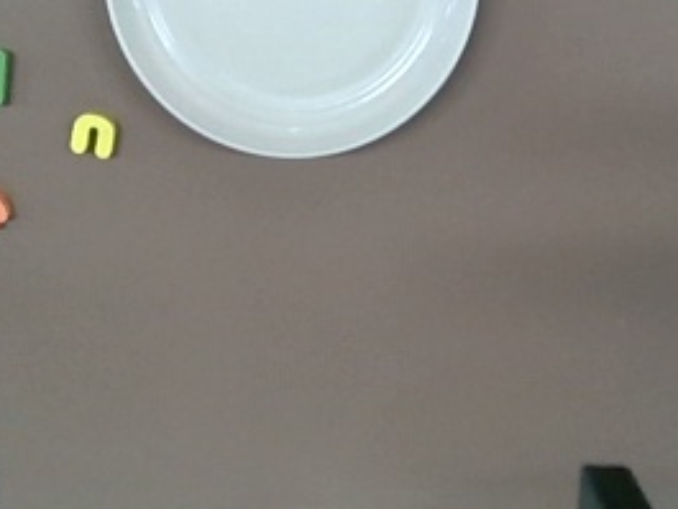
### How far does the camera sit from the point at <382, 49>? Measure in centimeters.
Approx. 54.5 centimeters.

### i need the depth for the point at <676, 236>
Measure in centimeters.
Approx. 58.3 centimeters.

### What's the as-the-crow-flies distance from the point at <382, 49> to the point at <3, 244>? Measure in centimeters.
Approx. 25.2 centimeters.

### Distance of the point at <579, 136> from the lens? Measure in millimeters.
Approx. 564 millimeters.

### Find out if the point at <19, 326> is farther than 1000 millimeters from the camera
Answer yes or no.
No.

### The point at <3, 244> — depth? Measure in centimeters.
Approx. 59.4 centimeters.

